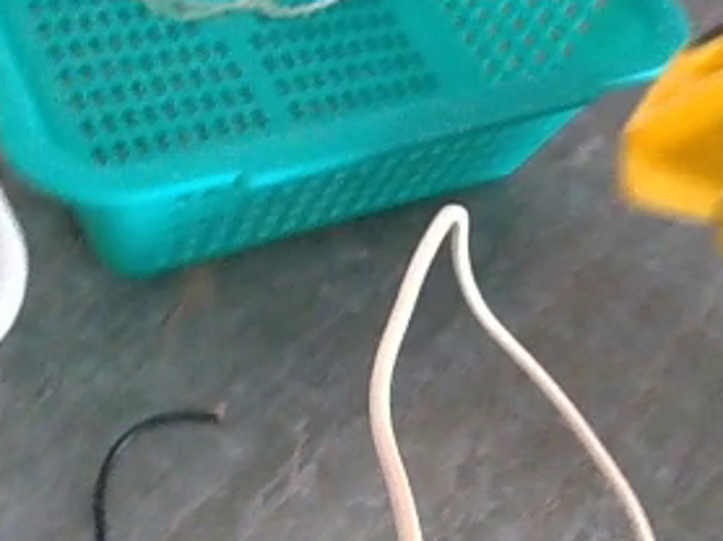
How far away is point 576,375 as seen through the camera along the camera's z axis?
0.420m

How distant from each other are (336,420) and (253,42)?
0.199 metres

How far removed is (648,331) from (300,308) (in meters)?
0.153

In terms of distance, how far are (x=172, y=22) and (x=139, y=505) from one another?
23.5 centimetres

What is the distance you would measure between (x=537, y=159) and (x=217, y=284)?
170 mm

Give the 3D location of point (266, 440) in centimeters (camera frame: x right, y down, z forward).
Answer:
(-3.4, 6.2, 37.9)

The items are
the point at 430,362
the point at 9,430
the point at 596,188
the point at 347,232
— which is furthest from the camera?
the point at 596,188

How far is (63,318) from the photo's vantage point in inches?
15.40

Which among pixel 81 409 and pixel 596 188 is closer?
pixel 81 409

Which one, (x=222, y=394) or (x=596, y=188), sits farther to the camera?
(x=596, y=188)

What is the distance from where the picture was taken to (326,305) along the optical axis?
0.417 m

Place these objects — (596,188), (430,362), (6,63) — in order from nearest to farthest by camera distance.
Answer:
1. (6,63)
2. (430,362)
3. (596,188)

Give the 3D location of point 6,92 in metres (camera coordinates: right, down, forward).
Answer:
(-0.106, -0.053, 0.311)

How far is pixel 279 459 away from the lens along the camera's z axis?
0.376 meters

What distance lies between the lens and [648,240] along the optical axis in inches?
18.53

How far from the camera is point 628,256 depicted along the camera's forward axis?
18.24 inches

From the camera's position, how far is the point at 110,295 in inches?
15.76

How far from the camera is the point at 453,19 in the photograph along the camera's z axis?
0.501 meters

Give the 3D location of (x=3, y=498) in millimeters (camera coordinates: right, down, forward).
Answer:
(-119, 76, 350)

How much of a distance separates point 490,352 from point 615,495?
75 millimetres

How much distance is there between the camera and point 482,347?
1.378 ft

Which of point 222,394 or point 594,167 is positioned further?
point 594,167

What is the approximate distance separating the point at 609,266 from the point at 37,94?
26.0cm
